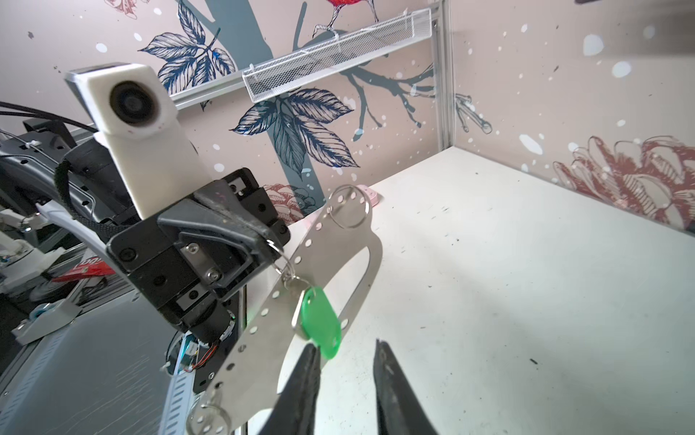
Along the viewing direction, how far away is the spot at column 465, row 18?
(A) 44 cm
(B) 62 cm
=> (B) 62 cm
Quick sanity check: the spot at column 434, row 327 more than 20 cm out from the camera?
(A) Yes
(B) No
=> (A) Yes
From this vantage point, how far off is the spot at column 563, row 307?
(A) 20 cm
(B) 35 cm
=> (B) 35 cm
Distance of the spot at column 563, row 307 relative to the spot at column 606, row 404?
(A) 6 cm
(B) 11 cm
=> (B) 11 cm
